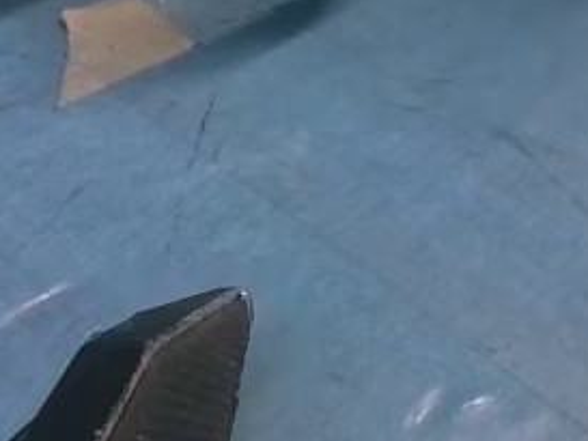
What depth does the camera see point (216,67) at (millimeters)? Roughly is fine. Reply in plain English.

Close to 160 mm.

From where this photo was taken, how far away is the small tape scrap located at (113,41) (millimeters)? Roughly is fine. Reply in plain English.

About 166 mm from the camera.

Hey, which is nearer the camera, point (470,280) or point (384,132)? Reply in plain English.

Pretty sure it's point (470,280).

